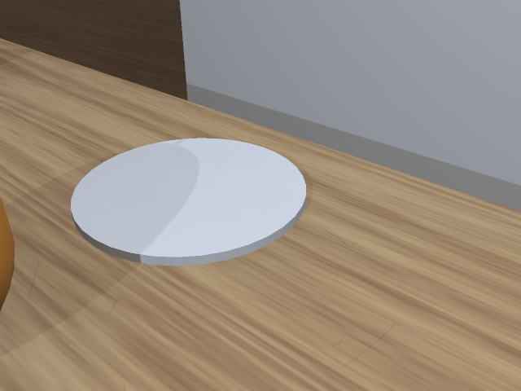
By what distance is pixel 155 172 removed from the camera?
9.73 inches

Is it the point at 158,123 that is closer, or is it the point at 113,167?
the point at 113,167

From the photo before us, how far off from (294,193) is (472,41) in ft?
1.29

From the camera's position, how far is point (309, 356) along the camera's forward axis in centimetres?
15.7

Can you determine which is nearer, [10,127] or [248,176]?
[248,176]

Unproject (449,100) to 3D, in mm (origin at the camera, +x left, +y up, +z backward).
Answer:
(-204, 102, -574)

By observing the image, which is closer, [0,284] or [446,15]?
[0,284]

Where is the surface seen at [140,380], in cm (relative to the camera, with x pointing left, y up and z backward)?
(3.4, -5.2, -15.0)

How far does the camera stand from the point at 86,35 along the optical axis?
11.030 feet

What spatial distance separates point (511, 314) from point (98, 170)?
18.1cm

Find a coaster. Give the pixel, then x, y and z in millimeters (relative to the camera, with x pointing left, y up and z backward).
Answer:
(188, 201), at (30, -3, -225)

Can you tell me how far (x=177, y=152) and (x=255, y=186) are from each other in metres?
0.05

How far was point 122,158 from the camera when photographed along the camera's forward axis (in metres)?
0.26

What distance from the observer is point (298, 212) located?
217 mm

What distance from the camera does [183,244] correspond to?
0.20 meters

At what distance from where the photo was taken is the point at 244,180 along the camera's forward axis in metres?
0.24

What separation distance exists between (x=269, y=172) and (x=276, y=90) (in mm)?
502

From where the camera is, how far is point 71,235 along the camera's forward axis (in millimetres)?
211
